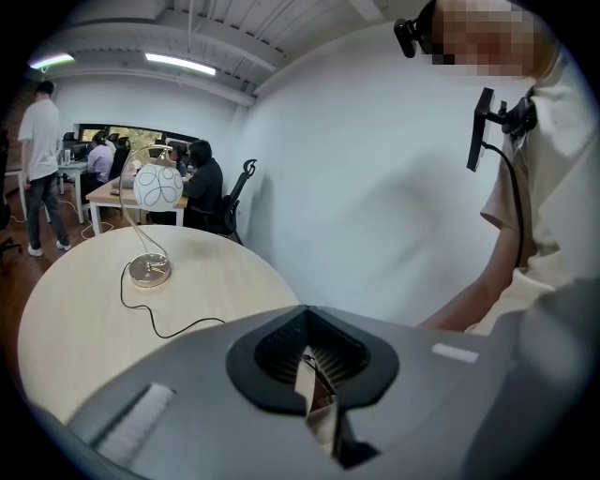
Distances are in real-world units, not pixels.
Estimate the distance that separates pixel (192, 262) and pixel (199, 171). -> Approximately 944 millimeters
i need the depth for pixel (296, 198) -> Approximately 1037 millimeters
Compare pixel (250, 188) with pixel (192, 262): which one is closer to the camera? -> Pixel (192, 262)
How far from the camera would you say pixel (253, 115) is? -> Approximately 1923 millimeters
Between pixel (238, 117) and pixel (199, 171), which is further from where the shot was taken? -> Pixel (238, 117)
